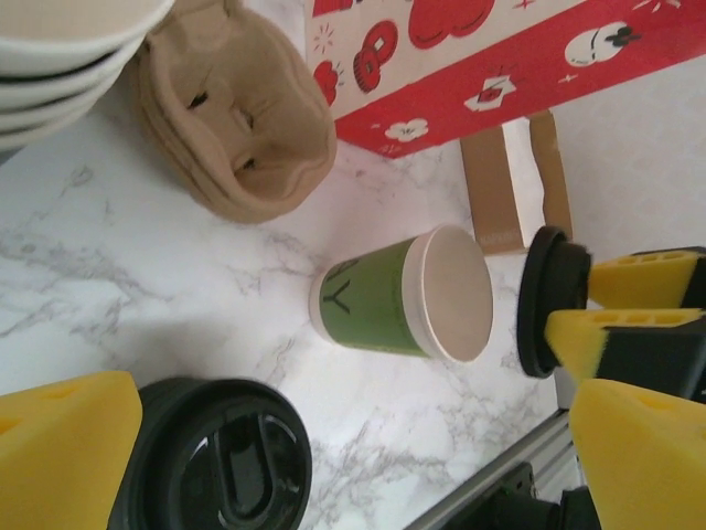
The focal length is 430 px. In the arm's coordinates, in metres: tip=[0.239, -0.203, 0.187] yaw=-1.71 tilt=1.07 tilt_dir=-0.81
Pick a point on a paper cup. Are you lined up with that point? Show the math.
Paper cup: pixel (375, 300)
Spot straight below the gripper: (89, 377)
Gap right in the image ≈ 0.132 m
Gap up in the image ≈ 0.048 m
Image right, in the arm's axes = (cos(yaw), sin(yaw)) = (cos(-1.71), sin(-1.71)) = (-0.139, -0.990)
Image up, in the arm's axes = (-sin(yaw), cos(yaw)) = (0.990, -0.139)
Move = gap right · image right + gap up · image up = 0.132 · (-0.139, -0.990) + 0.048 · (0.990, -0.139) = (0.029, -0.137) m
Target = tip + move = (0.239, -0.203) + (0.029, -0.137) = (0.268, -0.340) m
Length of the move = √(0.029² + (-0.137)²) = 0.140 m
Lined up (within 0.02 m)? 0.140 ≥ 0.02, so no
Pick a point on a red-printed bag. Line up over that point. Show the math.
Red-printed bag: pixel (463, 66)
Spot straight below the gripper: (89, 377)
Gap right in the image ≈ 0.144 m
Gap up in the image ≈ 0.192 m
Image right, in the arm's axes = (cos(yaw), sin(yaw)) = (cos(-1.71), sin(-1.71)) = (-0.139, -0.990)
Image up, in the arm's axes = (-sin(yaw), cos(yaw)) = (0.990, -0.139)
Move = gap right · image right + gap up · image up = 0.144 · (-0.139, -0.990) + 0.192 · (0.990, -0.139) = (0.170, -0.169) m
Target = tip + move = (0.239, -0.203) + (0.170, -0.169) = (0.409, -0.372) m
Length of the move = √(0.170² + (-0.169)²) = 0.240 m
Already lined up (within 0.02 m)? 0.240 ≥ 0.02, so no
